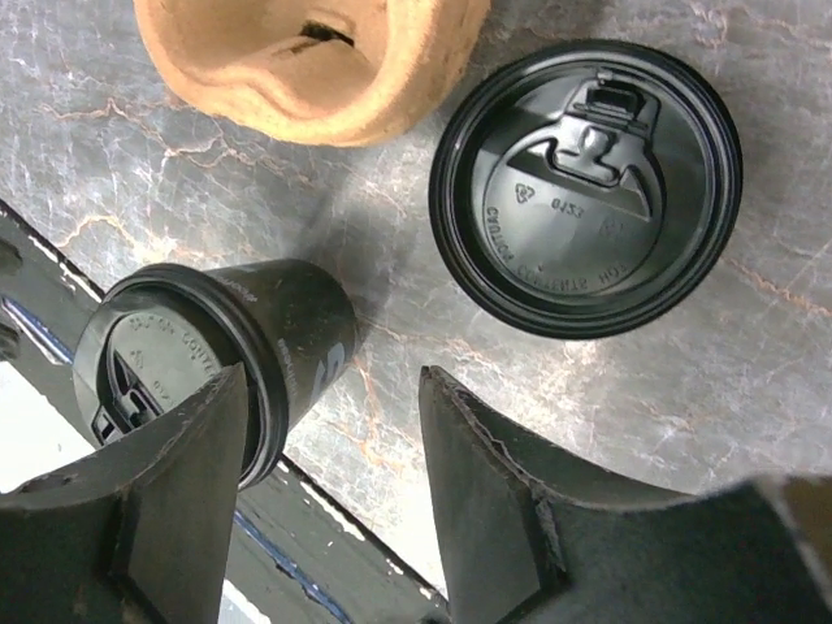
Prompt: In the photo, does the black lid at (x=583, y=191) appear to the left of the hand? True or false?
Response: false

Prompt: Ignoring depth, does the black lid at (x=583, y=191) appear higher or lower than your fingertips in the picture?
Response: higher

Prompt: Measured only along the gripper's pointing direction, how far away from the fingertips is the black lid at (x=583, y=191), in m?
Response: 0.066 m

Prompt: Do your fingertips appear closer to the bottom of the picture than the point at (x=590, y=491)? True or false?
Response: false

